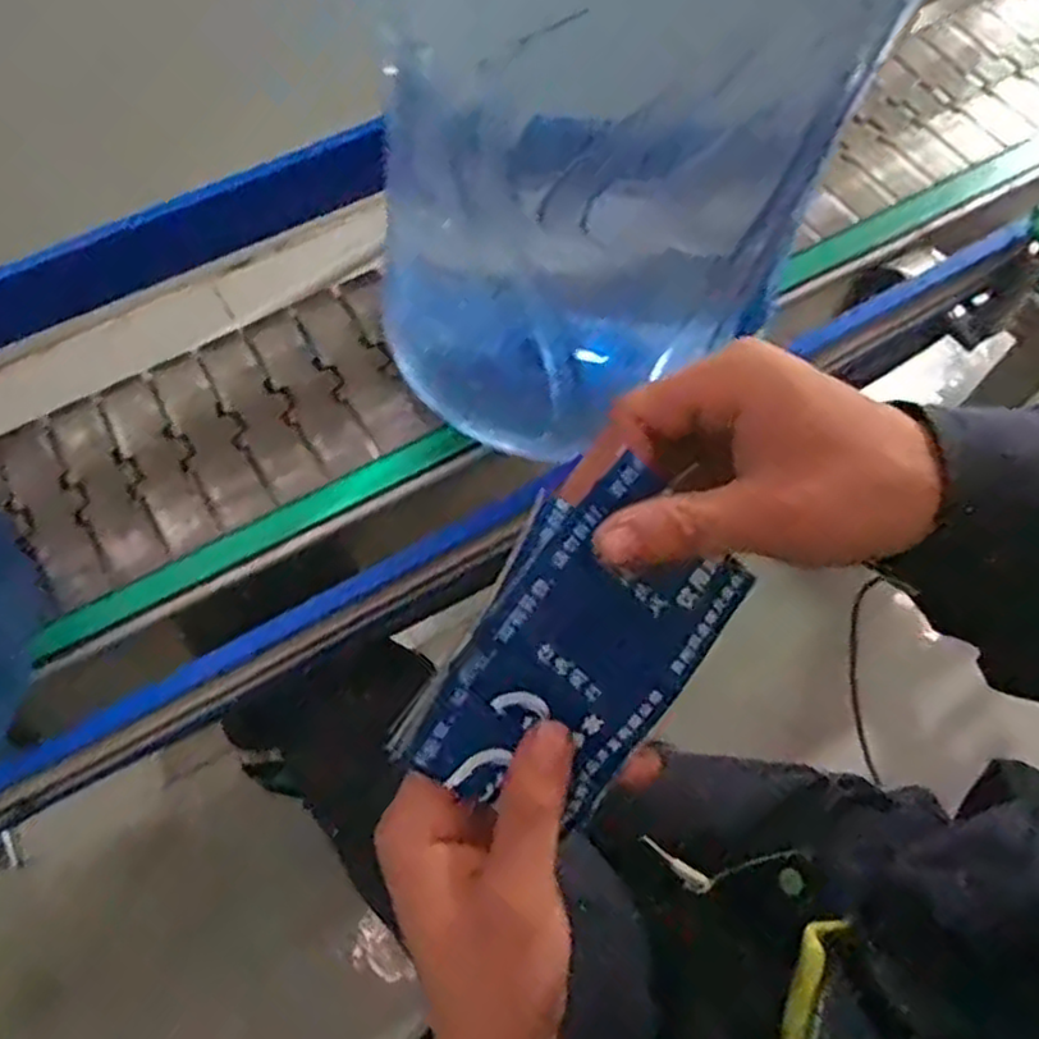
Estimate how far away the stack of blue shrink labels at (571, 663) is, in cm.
29.5
